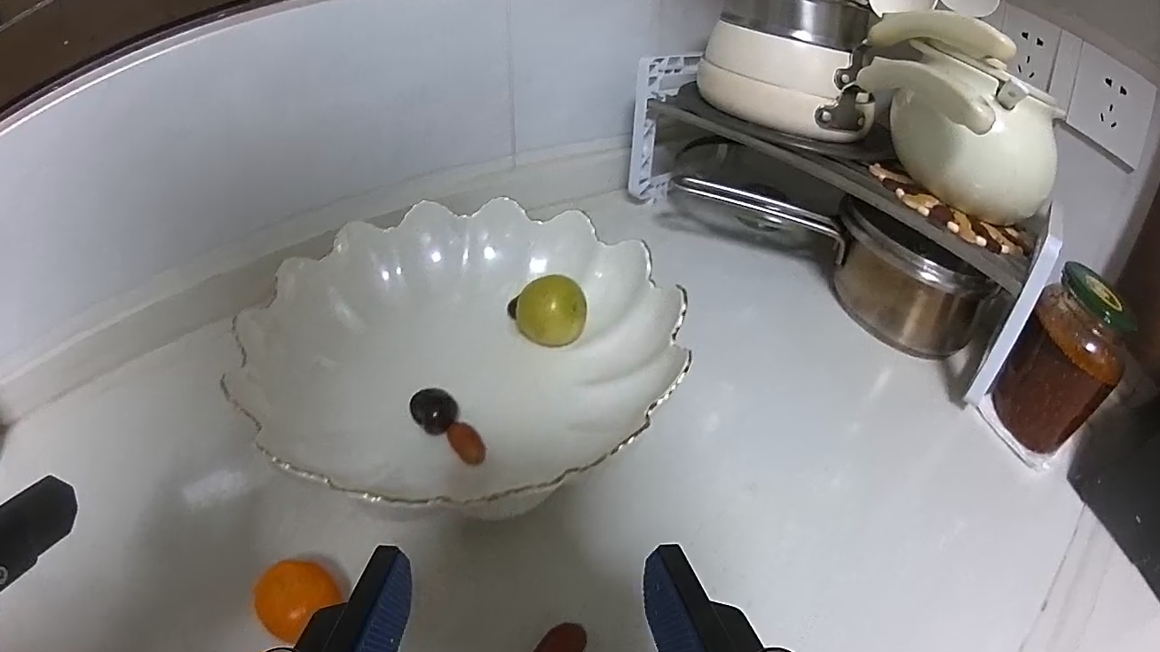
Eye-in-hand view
The depth of the red date relative to the white scalloped bowl @ (308,350), from the camera's perspective: closer.
In the image, the green fruit @ (550,307) is, relative to the white scalloped bowl @ (308,350), on the right.
The horizontal direction the red date must move in the image to reach the white scalloped bowl @ (308,350) is left.
